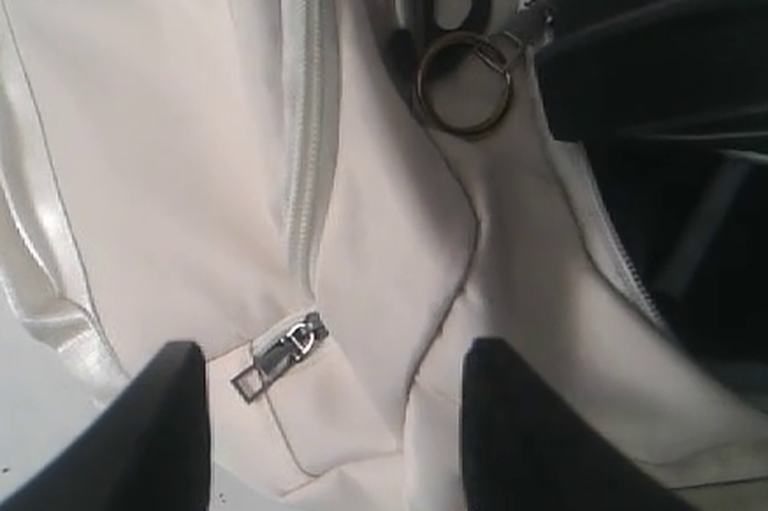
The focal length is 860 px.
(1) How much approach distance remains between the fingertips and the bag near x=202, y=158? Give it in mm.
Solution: Approximately 186mm.
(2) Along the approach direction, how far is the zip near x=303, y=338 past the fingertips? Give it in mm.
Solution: 157mm along the approach axis.
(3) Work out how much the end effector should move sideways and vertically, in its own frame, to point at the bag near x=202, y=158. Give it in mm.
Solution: Go 44mm left and 31mm down.
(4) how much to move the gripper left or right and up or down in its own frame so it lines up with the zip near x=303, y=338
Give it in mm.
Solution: It's 8mm left and 86mm down.
